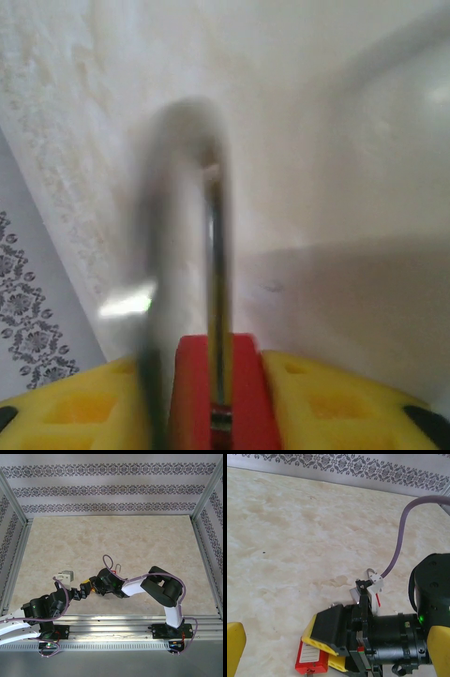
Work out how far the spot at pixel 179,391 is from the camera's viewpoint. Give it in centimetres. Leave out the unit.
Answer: 7.6
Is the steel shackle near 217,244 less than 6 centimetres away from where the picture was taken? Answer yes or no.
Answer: No
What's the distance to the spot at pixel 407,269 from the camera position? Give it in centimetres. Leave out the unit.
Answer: 5.8
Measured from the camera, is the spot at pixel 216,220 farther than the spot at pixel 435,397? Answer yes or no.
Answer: Yes
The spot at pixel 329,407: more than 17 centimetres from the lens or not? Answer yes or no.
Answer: No
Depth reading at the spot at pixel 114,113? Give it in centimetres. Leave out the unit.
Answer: 12.7
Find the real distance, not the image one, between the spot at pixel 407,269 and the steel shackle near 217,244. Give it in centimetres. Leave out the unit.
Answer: 5.5
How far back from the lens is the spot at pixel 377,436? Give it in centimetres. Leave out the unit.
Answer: 5.9
